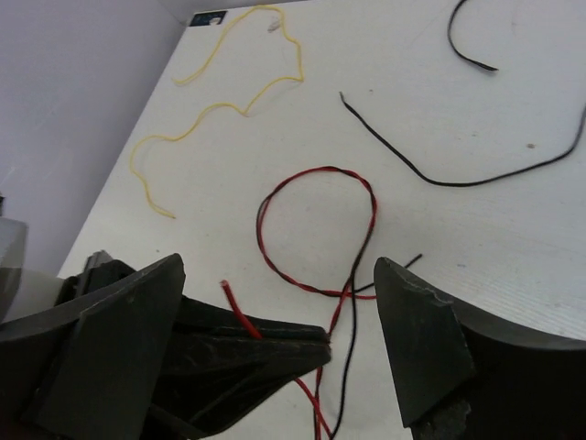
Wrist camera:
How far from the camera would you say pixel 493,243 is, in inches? Approximately 13.7 in.
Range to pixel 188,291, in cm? Approximately 52.7 cm.
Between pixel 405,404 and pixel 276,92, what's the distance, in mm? Approximately 538 mm.
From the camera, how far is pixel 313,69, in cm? Approximately 54.9 cm.
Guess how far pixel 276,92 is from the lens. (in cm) Approximately 57.3 cm.
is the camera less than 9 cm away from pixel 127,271 No.
